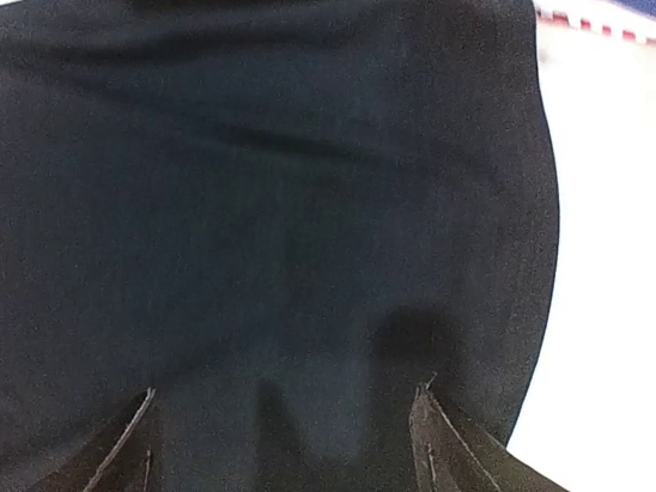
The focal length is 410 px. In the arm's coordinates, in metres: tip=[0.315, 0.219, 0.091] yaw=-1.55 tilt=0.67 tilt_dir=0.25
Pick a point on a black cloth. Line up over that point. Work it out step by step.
Black cloth: at (259, 199)
Where the gripper would land: (320, 360)
Offset right in the image ≈ -0.026 m
Offset up in the image ≈ 0.075 m
Image right, in the arm's axes = (cos(yaw), sin(yaw)) = (cos(-1.55), sin(-1.55)) = (0.021, -1.000)
Image up, in the arm's axes = (-sin(yaw), cos(yaw)) = (1.000, 0.021)
Move = offset right * image right + offset up * image up = -0.026 * (0.021, -1.000) + 0.075 * (1.000, 0.021) = (0.074, 0.028) m
Target = tip + move = (0.315, 0.219) + (0.074, 0.028) = (0.389, 0.247) m
Distance to move = sqrt(0.074^2 + 0.028^2) = 0.079 m
Lined up already (within 0.02 m)? 0.079 >= 0.02, so no
